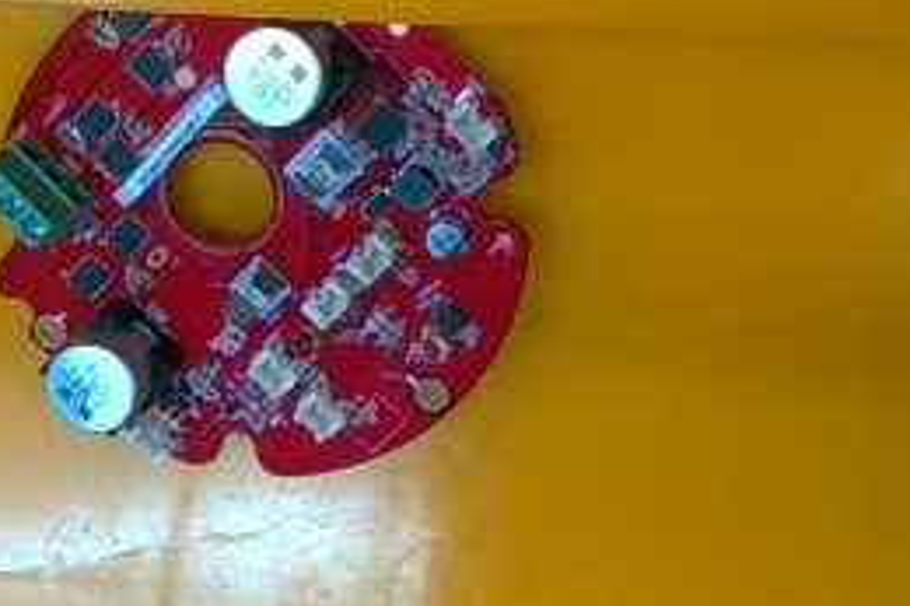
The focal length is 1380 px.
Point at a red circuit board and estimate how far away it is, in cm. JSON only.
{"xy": [341, 327], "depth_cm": 23.5}
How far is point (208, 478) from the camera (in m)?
0.266
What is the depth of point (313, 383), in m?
0.240
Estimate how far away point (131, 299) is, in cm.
23.8
